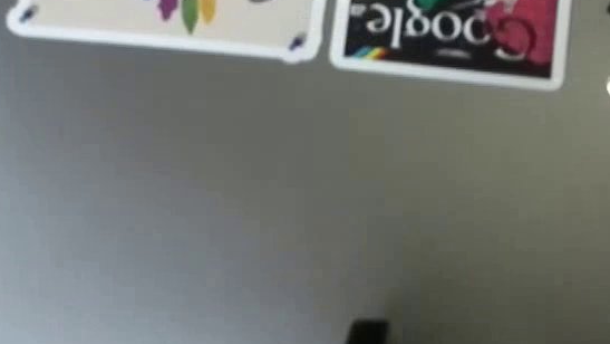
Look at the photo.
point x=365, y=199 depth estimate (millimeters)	170
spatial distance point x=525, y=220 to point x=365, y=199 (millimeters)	33
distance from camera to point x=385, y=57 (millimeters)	175
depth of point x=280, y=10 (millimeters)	180
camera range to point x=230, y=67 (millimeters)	180
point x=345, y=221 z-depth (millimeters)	170
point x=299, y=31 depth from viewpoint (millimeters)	179
